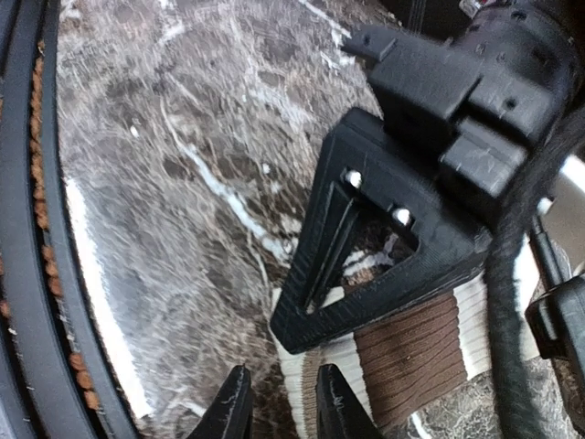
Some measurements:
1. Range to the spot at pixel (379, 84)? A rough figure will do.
approx. 7 centimeters
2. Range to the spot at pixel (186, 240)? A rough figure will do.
approx. 13 centimeters
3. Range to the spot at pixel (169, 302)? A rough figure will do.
approx. 12 centimeters
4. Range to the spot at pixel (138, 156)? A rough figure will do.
approx. 14 centimeters
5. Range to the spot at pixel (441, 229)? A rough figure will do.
approx. 8 centimeters
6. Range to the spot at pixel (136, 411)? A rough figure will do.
approx. 10 centimeters
